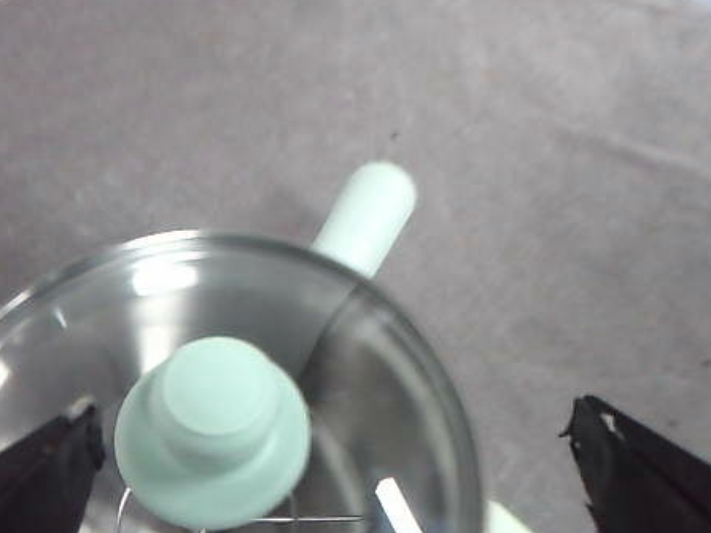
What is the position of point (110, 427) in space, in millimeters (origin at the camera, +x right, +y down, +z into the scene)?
(-81, 53, 238)

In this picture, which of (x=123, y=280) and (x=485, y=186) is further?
(x=485, y=186)

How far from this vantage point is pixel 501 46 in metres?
0.58

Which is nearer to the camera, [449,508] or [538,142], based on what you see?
[449,508]

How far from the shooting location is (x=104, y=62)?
19.59 inches

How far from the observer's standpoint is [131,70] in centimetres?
49.7

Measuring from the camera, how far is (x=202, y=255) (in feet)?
0.81

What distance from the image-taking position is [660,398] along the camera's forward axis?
1.356ft

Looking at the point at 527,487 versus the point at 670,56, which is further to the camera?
the point at 670,56

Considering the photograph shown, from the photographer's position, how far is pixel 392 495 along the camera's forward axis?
9.27 inches

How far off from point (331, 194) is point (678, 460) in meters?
0.38

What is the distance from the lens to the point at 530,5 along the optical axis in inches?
24.68

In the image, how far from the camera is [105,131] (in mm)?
461

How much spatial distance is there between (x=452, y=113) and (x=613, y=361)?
212mm

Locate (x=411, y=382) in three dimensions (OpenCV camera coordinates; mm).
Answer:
(18, 38, 238)

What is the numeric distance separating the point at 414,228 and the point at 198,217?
0.14 m
